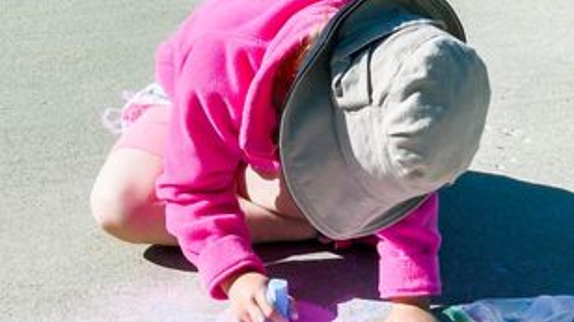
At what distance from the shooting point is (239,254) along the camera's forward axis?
2820 millimetres

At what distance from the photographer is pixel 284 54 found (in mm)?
2734

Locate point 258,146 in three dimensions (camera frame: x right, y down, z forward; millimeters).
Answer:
(-55, -28, 2746)

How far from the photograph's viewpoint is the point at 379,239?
9.80 ft

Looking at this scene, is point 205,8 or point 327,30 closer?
point 327,30

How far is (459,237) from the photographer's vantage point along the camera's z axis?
3.18 m

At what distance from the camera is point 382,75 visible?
2.49 metres

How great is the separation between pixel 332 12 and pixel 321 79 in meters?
0.23

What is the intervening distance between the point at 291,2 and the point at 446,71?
22.7 inches

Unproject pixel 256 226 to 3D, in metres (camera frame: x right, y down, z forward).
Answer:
(-0.07, 0.14, 3.10)

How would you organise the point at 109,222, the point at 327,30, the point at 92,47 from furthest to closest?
the point at 92,47, the point at 109,222, the point at 327,30

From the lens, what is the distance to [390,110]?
8.04 ft

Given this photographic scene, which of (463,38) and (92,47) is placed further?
(92,47)

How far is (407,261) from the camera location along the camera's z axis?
2846 millimetres

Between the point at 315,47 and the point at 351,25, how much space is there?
9 centimetres

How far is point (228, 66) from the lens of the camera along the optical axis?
2789mm

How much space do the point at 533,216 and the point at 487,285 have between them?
326 millimetres

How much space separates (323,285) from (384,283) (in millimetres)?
197

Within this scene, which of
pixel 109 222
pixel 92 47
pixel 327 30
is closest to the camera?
pixel 327 30

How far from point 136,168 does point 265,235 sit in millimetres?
312

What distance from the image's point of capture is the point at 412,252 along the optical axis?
2861 mm

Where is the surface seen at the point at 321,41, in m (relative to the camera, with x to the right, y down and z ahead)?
(0.06, -0.21, 2.60)
